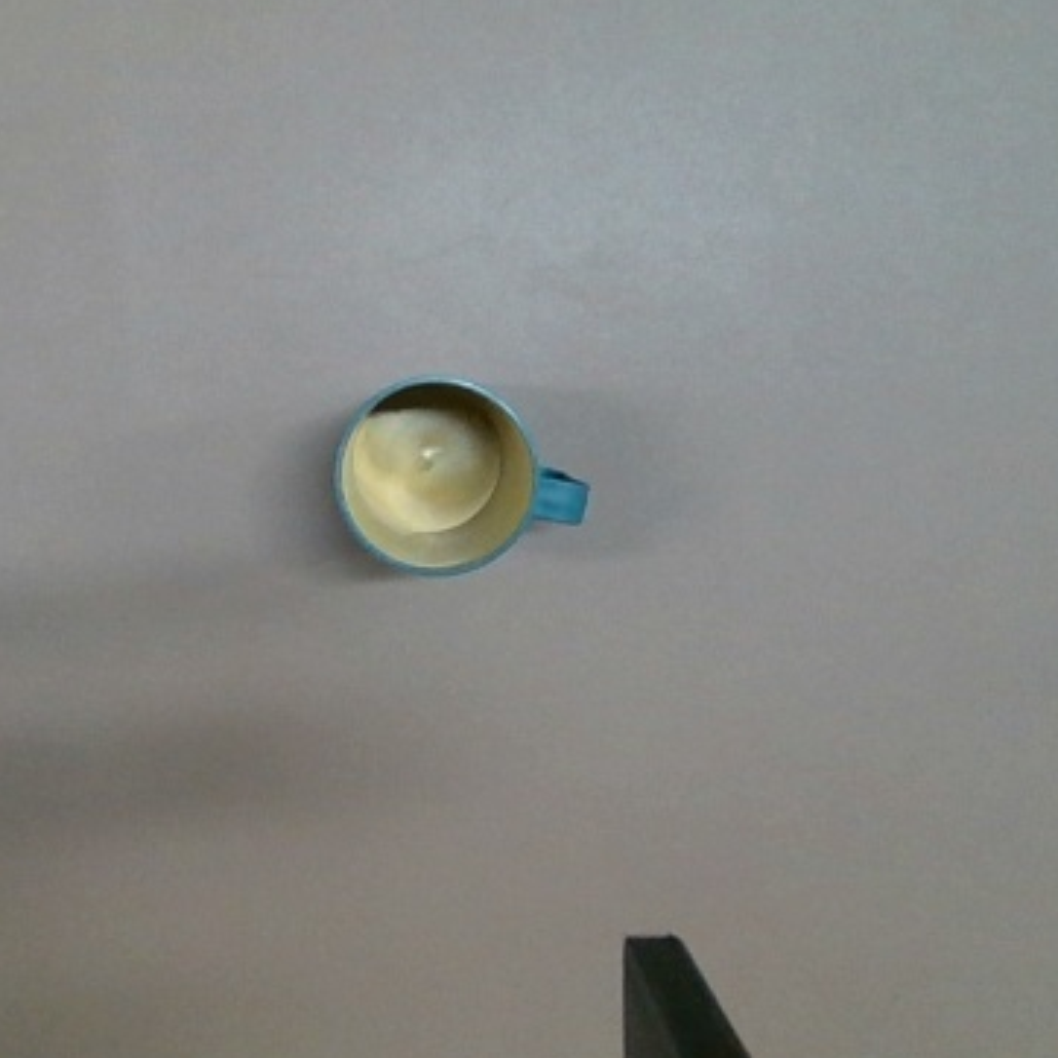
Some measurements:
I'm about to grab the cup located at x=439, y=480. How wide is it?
94 mm.

